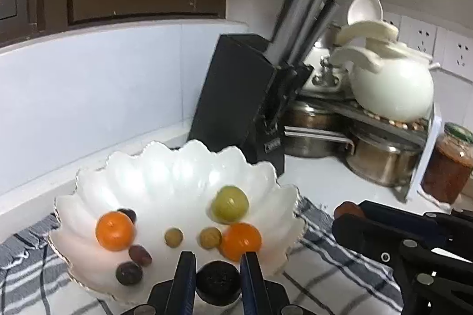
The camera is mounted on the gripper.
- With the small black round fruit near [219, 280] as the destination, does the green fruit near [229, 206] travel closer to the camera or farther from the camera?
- Closer
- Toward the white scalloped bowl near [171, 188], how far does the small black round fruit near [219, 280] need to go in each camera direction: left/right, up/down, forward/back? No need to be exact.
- Left 7 centimetres, up 4 centimetres, forward 29 centimetres
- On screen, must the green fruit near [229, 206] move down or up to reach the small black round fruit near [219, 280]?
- Down
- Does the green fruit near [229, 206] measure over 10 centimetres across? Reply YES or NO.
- NO
